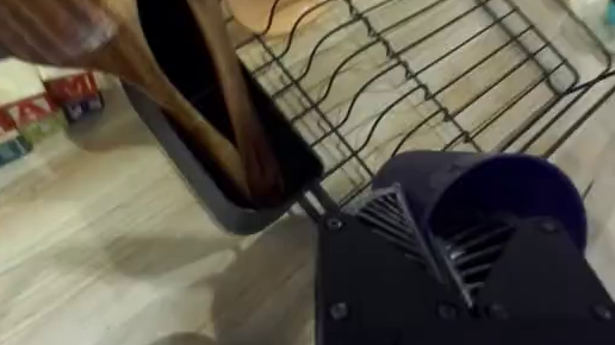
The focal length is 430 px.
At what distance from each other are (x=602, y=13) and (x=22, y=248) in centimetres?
66.9

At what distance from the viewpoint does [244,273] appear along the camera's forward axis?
1.073 ft

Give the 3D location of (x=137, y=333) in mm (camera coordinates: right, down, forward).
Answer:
(-114, 109, 293)

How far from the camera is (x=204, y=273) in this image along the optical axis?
0.32 metres

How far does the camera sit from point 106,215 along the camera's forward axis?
315mm

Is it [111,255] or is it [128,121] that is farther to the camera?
[128,121]

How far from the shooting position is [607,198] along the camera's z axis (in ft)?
1.52

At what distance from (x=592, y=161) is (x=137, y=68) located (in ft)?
1.57

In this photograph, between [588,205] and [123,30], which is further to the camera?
[588,205]

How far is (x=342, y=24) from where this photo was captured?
0.44 m

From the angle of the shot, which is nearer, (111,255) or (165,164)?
(111,255)

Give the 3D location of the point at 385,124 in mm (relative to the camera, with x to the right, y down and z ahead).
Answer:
(74, -46, 413)

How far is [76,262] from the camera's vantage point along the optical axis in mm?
299

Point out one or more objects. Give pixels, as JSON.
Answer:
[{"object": "black utensil holder", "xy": [176, 46]}]

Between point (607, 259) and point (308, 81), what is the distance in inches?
13.57

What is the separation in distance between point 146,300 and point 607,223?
0.45 meters

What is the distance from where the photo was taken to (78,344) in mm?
281

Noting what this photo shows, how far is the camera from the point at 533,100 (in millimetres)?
480
